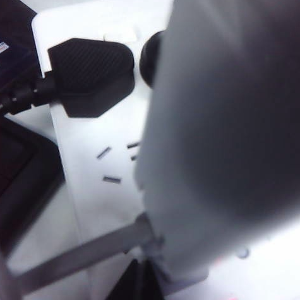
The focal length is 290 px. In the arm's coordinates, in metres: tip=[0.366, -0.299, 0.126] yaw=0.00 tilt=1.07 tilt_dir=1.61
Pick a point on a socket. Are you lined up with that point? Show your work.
Socket: pixel (94, 132)
Going straight down, the gripper lands at: (141, 263)
Gap right in the picture: about -0.027 m
Gap up in the picture: about 0.058 m
Picture right, in the arm's axes = (cos(yaw), sin(yaw)) = (cos(0.00), sin(0.00)) = (1.000, 0.000)
Picture up, in the arm's axes = (-sin(yaw), cos(yaw)) = (0.000, 1.000)
Move = gap right * picture right + gap up * picture up = -0.027 * (1.000, 0.000) + 0.058 * (0.000, 1.000) = (-0.027, 0.058) m
Goal = tip + move = (0.366, -0.299) + (-0.027, 0.058) = (0.339, -0.241) m
Length of the move = sqrt((-0.027)^2 + 0.058^2) = 0.064 m
Lined up (within 0.02 m)? 0.064 >= 0.02, so no
